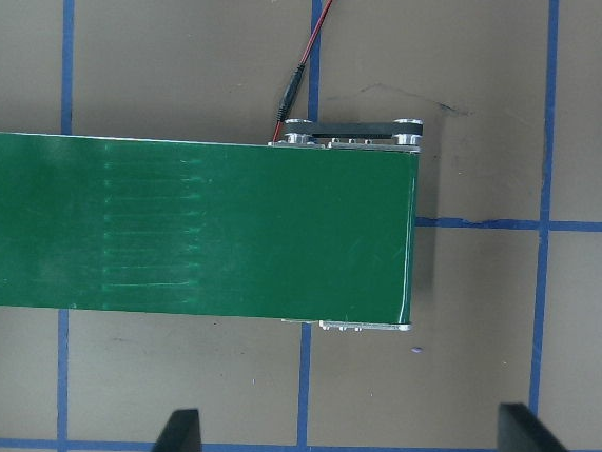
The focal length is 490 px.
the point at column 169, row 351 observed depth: 49cm
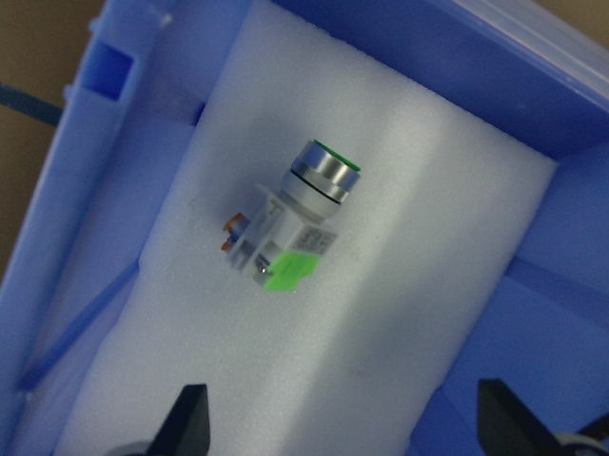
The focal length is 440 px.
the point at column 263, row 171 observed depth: 23cm
